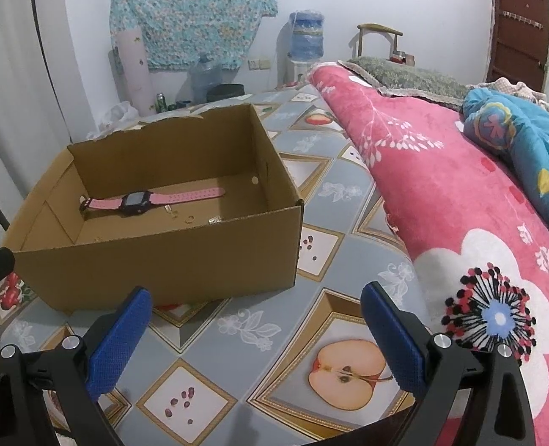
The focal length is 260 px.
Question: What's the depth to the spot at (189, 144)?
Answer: About 35cm.

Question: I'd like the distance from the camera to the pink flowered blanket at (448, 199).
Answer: About 30cm.

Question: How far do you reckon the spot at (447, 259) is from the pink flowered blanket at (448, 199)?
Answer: About 10cm.

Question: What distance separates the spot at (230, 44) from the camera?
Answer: I'd estimate 166cm.

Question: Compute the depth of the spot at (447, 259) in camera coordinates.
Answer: Maybe 24cm.

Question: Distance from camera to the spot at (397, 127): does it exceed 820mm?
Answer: No.

